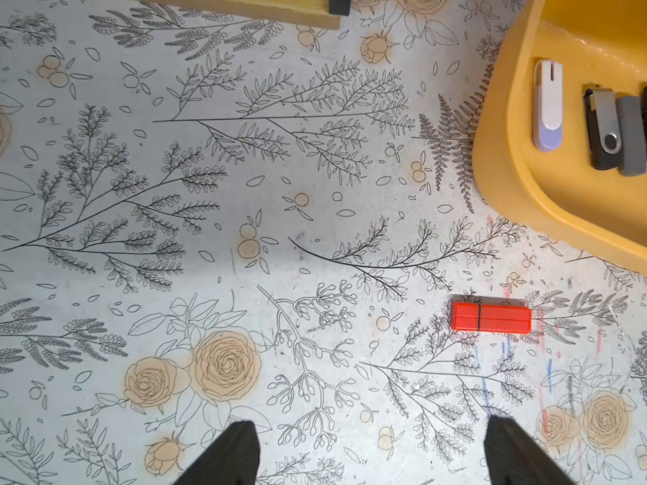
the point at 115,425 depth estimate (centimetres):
20.0
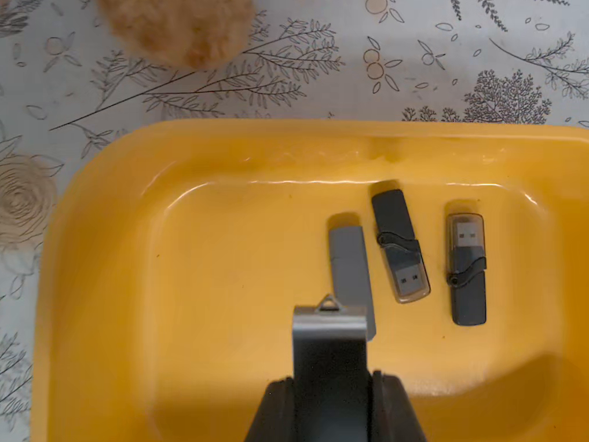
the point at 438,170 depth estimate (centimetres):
19.6
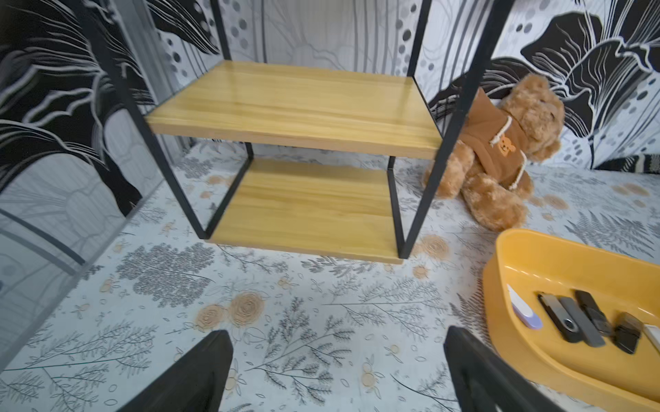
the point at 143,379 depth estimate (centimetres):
23.4
